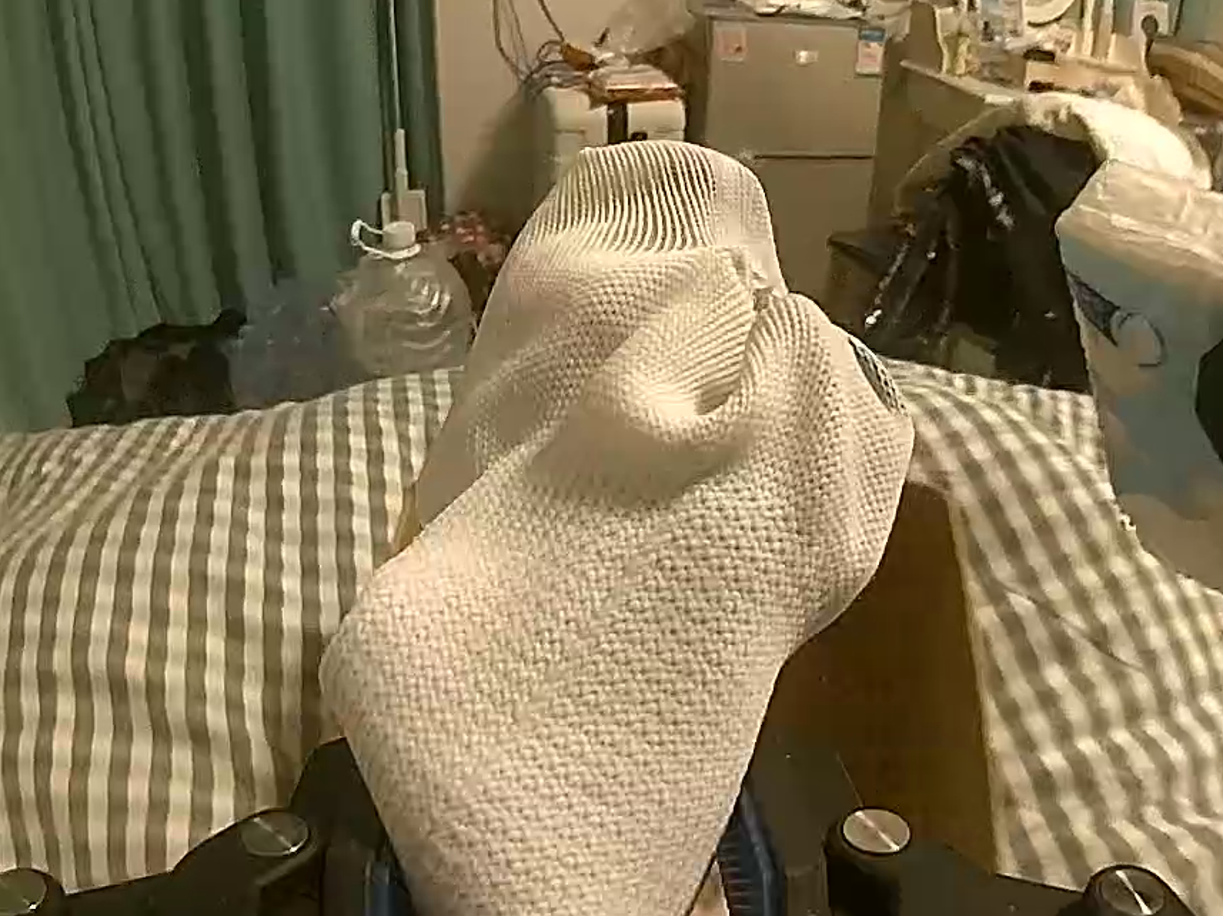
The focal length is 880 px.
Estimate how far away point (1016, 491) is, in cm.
39.6
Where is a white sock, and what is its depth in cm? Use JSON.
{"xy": [661, 477], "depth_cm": 8.6}
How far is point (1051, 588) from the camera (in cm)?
37.2
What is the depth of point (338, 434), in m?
0.486
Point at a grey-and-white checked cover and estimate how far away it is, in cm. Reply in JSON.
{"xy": [99, 677], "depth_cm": 34.3}
